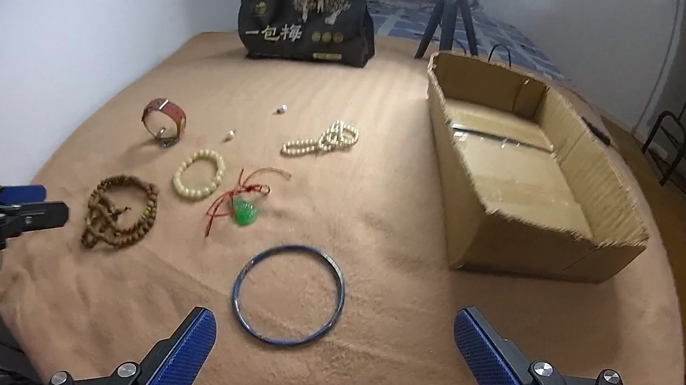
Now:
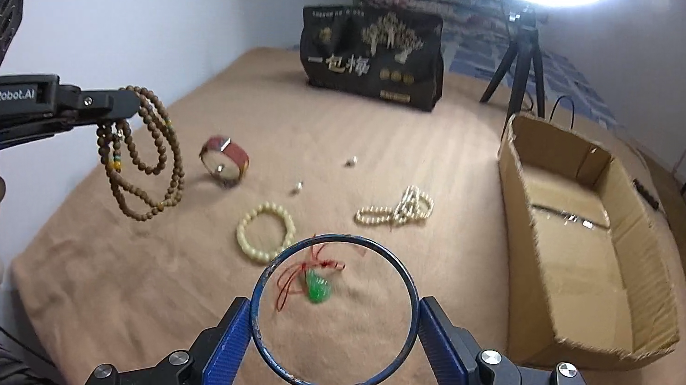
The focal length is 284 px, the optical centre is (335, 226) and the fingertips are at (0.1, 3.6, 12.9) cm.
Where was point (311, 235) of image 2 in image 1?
[240, 169]
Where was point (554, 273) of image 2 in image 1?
[491, 185]
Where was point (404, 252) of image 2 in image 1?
[329, 173]
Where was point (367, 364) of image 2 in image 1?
[294, 275]
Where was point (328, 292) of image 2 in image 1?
[254, 214]
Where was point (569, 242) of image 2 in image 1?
[508, 161]
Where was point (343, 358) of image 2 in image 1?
[269, 273]
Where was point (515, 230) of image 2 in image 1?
[442, 150]
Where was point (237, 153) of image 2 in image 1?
[174, 111]
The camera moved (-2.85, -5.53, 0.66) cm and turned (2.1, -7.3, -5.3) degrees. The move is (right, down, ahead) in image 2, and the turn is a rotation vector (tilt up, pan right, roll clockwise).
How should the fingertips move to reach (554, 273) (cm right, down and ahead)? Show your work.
Same point in image 1: (491, 185)
Lens distortion: too large to triangulate
Estimated depth ≈ 19.5 cm
Right of the camera ≈ 19.6 cm
Down from the camera ≈ 4.2 cm
From the fingertips = (right, down, depth) − fingertips = (19.6, 4.2, 19.5) − (0.1, 3.6, 12.9) = (19.5, 0.6, 6.6) cm
Between the fingers? no
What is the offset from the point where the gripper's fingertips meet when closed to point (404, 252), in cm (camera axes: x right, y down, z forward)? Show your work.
Same point in image 1: (329, 173)
Lens distortion: small
Corrected for the turn = (329, 173) rotated by (-2.1, 7.3, 5.3) degrees = (370, 185)
Disparity in y = 185 − 252 = -67 px
Pixels from centre = 185 − 226 = -41 px
Depth = (focal length × move down − pixels from centre × move ahead) / disparity = (284 × (-5.53) − (-41) × 0.66) / (-67) = (-1570.52 − (-27.06)) / (-67) = -1543.46 / (-67) = 23.0 cm
Right of the camera ≈ 5.8 cm
Down from the camera ≈ 2.1 cm
From the fingertips = (right, down, depth) − fingertips = (5.8, 2.1, 23.0) − (0.1, 3.6, 12.9) = (5.7, -1.5, 10.1) cm
Between the fingers? no
